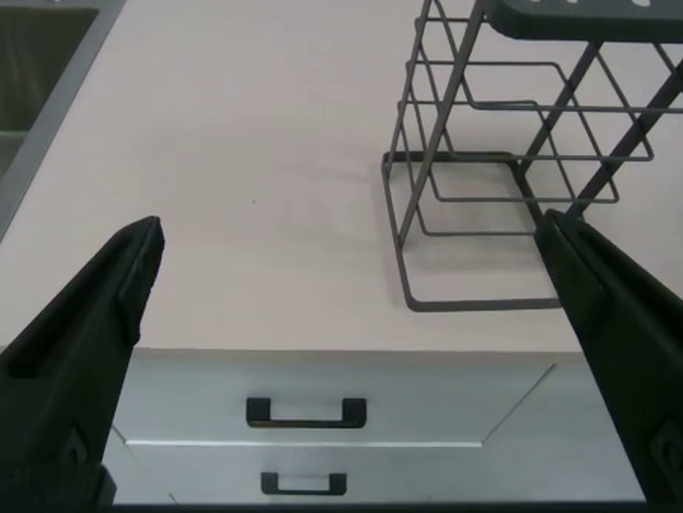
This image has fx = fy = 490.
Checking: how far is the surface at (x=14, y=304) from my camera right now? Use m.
0.339 m

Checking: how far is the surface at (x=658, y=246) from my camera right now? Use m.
0.413 m

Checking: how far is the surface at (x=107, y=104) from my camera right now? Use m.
0.485 m

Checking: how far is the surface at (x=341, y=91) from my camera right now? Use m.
0.522 m

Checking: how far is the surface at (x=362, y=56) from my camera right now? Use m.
0.571 m

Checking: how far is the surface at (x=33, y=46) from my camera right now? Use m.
0.630 m

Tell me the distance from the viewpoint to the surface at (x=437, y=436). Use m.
0.512 m

